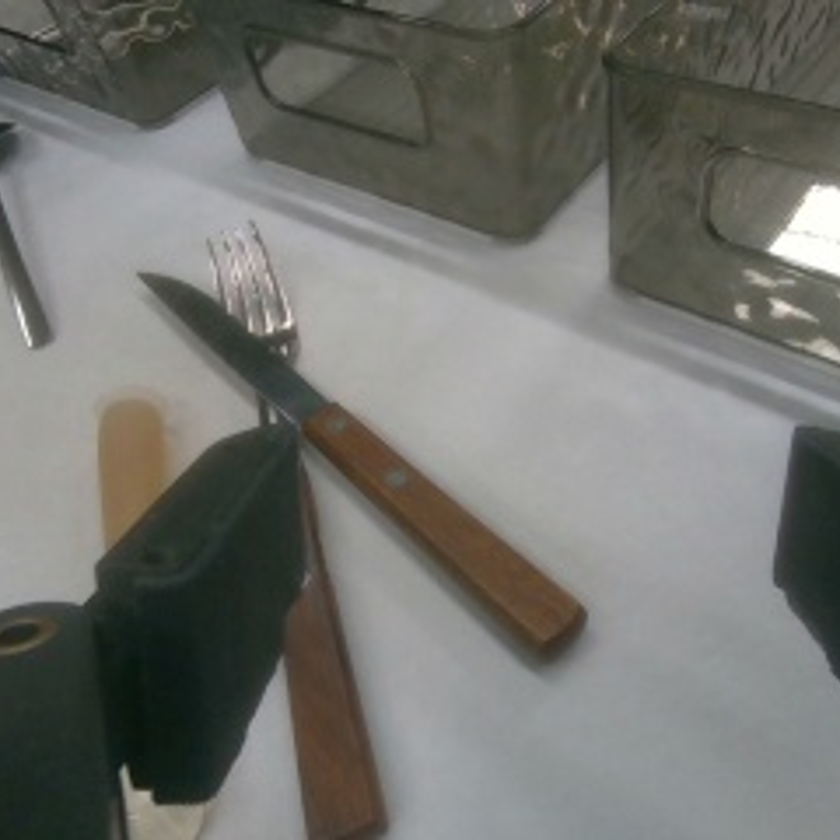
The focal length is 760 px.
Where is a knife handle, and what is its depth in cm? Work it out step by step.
Location: (519, 596)
Edges: (423, 548), (460, 506)
Span in the image = √((460 − 423)² + (548 − 506)²) = 56 px
Actual span ≈ 1.4 cm
Depth = focal length × actual span / span in the image = 760 × 1.4 / 56 = 19.0 cm
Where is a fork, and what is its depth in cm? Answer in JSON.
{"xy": [334, 771], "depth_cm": 15.9}
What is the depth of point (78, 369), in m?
0.262
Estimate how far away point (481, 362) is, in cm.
24.2
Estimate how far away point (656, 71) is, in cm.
19.0
